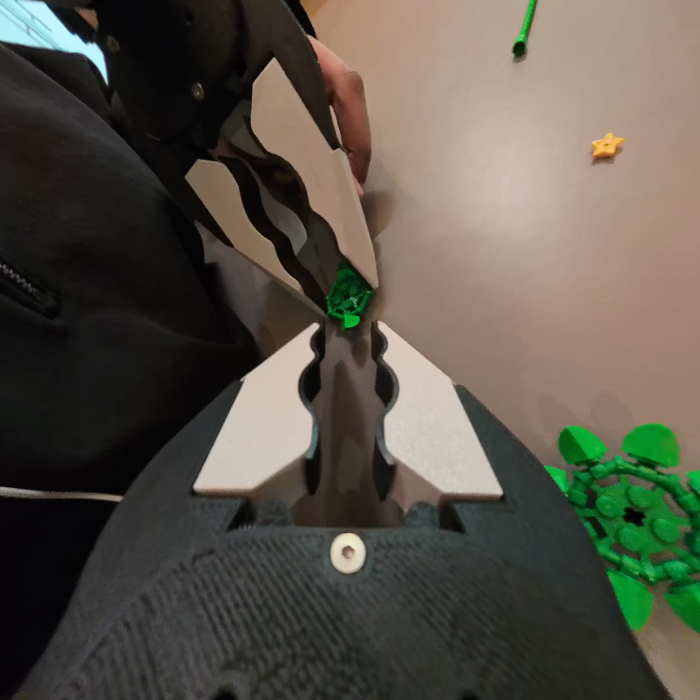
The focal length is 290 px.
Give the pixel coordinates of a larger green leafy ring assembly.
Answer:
(636,522)

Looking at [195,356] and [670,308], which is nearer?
[670,308]

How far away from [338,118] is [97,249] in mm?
145

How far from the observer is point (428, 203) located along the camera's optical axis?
0.531ft

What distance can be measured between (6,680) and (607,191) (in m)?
0.304

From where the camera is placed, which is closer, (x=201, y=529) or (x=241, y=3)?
(x=201, y=529)

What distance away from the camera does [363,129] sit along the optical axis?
15.2 centimetres

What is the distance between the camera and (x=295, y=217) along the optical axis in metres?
0.197

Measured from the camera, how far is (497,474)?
67 millimetres

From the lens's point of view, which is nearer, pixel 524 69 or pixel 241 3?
pixel 241 3

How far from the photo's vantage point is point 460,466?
6.8 cm

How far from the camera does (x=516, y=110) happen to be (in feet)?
0.486

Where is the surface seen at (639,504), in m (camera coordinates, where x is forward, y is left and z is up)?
(0.077, -0.076, -0.041)

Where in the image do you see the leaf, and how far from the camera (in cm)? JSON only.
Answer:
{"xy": [350, 322], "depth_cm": 15.1}

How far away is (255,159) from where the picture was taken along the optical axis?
0.175m

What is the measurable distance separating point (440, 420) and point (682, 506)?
62mm

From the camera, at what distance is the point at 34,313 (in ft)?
0.420

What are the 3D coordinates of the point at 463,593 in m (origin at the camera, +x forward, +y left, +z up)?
(0.045, -0.018, -0.038)

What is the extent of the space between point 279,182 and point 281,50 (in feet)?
0.286
